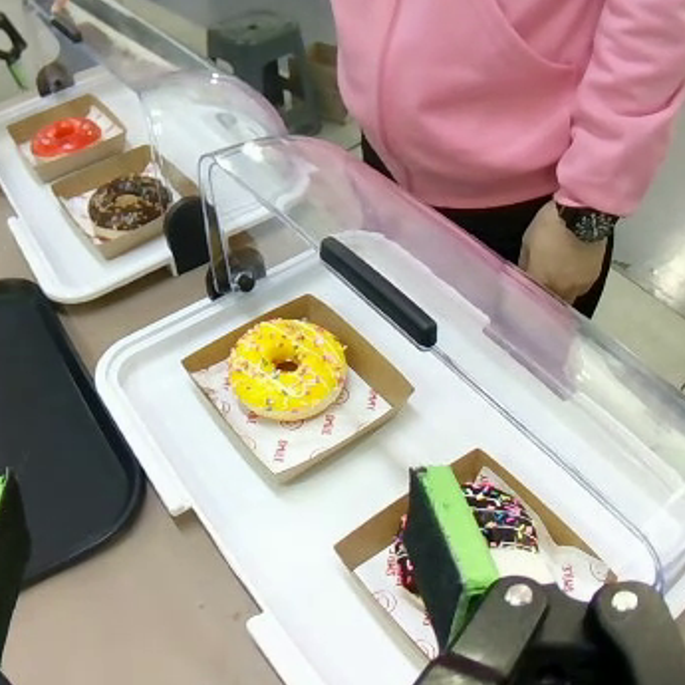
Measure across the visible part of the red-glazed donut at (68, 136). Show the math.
Physical span ≈ 8.5 cm
Opposite edges: (32, 144), (100, 128)
Span in the image = sqrt((100 - 32)^2 + (144 - 128)^2) = 70 px
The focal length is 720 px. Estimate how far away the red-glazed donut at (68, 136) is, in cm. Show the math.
Distance = focal length * physical span / span in the image = 720 * 8.5 / 70 = 87.4 cm
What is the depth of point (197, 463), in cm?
53.3
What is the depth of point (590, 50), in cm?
53.5
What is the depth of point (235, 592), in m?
0.45
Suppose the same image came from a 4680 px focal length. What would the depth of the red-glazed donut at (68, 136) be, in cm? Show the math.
Distance = focal length * physical span / span in the image = 4680 * 8.5 / 70 = 568.3 cm
